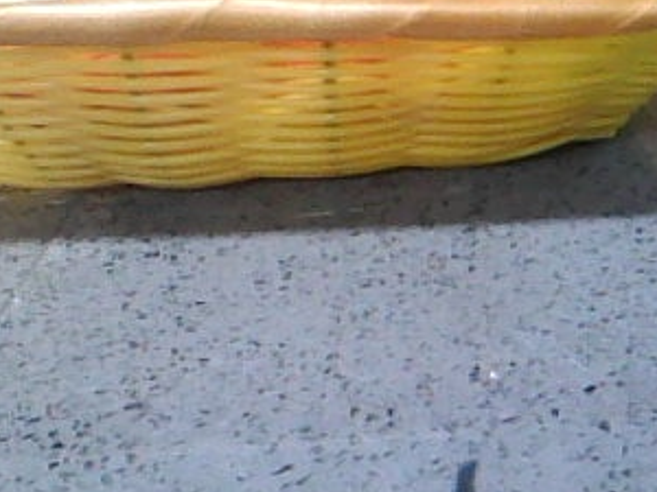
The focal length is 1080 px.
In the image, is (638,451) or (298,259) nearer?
(638,451)

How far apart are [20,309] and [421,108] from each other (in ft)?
0.350

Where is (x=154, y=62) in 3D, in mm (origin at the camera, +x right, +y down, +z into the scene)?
(-39, -42, 253)

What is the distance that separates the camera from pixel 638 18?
23.0 centimetres

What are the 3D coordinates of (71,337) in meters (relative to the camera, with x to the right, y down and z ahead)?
(-0.058, 0.021, 0.251)

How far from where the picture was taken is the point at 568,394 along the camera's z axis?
212mm

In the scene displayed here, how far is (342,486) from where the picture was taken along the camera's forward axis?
0.199m

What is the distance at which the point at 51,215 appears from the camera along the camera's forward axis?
0.991 feet

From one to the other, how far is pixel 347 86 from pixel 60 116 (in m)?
0.071

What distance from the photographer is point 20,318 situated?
10.27 inches

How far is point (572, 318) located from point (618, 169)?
0.223 ft

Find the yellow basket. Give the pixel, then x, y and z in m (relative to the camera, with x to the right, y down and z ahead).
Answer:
[261,82], at (-0.015, -0.038, 0.257)

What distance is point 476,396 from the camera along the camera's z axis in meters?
0.215

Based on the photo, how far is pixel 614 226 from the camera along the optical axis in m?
0.261

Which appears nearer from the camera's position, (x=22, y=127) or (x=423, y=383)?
(x=423, y=383)

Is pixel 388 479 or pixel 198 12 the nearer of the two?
pixel 388 479

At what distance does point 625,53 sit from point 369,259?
7.8 cm

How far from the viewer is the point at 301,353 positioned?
0.772ft
